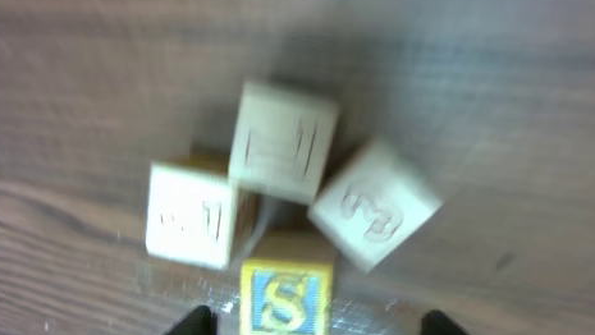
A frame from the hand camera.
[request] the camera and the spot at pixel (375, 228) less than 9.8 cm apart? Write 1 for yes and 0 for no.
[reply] 0
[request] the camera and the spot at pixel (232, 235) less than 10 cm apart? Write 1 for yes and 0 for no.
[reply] 0
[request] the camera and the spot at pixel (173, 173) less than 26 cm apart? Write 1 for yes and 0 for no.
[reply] 1
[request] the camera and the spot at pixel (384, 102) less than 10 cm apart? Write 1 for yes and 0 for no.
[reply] 0
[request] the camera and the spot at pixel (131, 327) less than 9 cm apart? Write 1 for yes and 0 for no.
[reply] 0
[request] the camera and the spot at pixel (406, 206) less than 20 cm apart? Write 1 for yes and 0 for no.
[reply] 1
